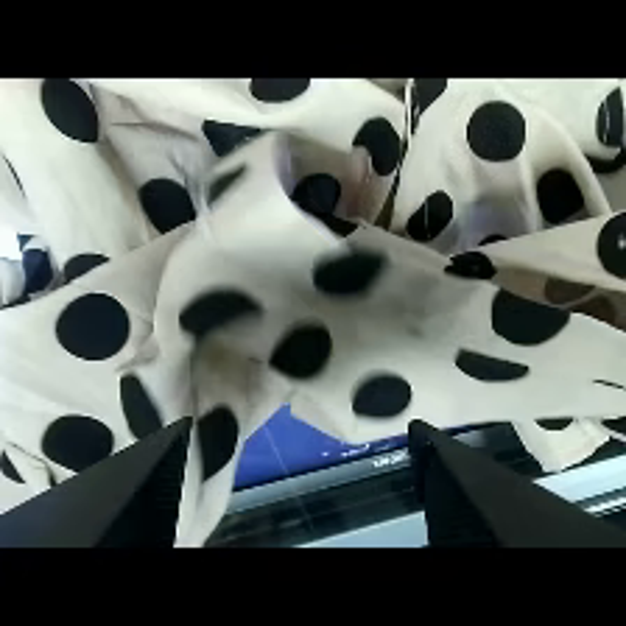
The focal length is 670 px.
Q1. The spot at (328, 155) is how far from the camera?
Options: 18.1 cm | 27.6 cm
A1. 27.6 cm

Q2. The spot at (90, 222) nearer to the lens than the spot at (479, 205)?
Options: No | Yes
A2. Yes

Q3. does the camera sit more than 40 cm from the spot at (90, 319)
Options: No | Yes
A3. No

